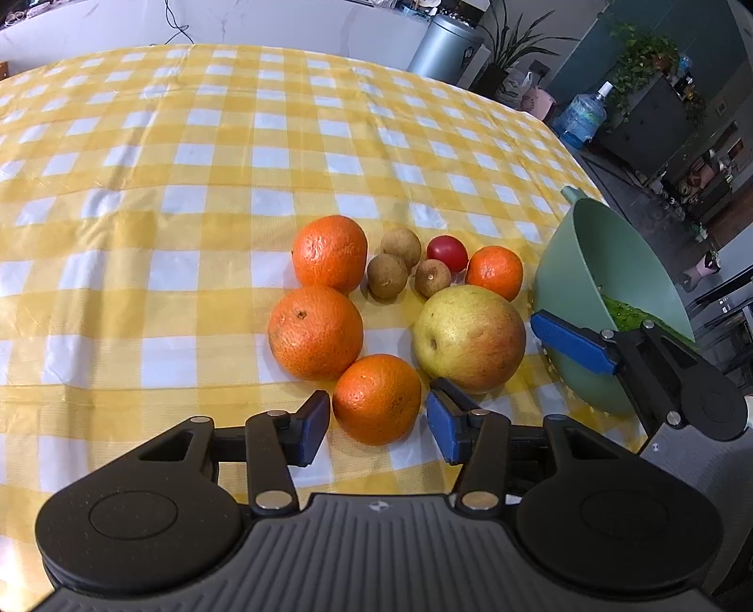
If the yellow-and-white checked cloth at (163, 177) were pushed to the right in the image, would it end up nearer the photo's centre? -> Yes
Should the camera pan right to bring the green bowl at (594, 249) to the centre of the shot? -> Yes
